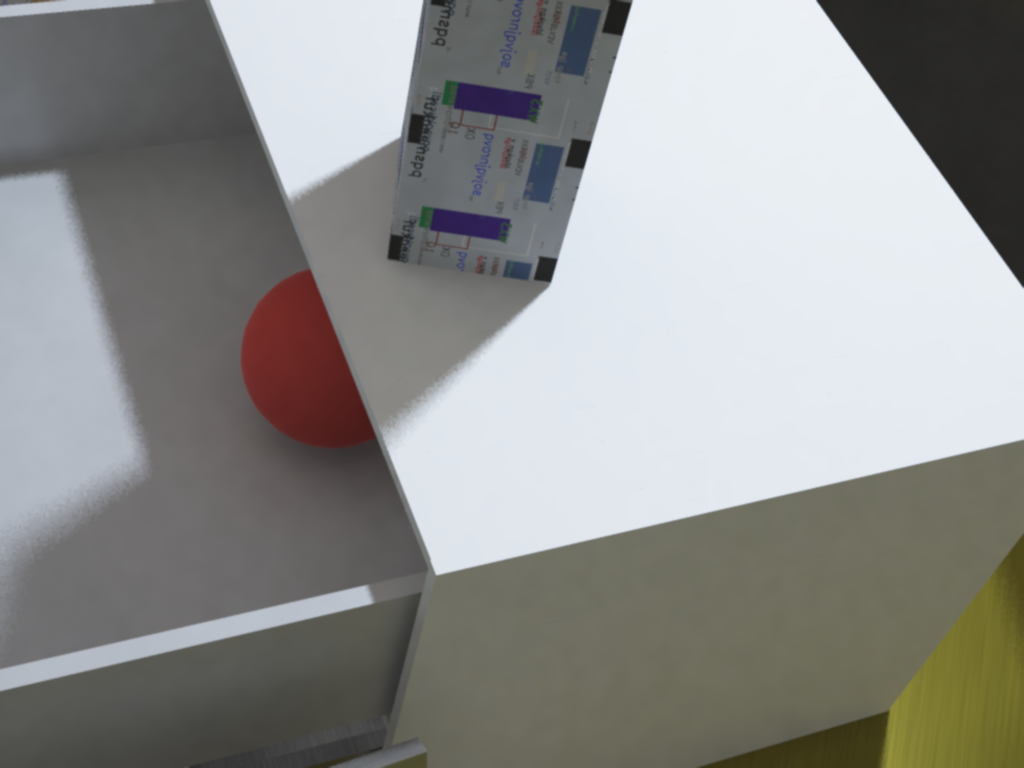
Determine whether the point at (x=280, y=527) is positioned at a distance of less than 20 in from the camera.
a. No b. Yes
a. No
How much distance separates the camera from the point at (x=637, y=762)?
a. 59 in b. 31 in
b. 31 in
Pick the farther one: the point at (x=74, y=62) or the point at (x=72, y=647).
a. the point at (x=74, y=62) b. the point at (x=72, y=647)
a. the point at (x=74, y=62)
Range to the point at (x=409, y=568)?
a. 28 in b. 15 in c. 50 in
a. 28 in
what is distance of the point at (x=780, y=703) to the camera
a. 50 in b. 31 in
b. 31 in
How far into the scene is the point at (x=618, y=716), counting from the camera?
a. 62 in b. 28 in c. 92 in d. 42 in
b. 28 in
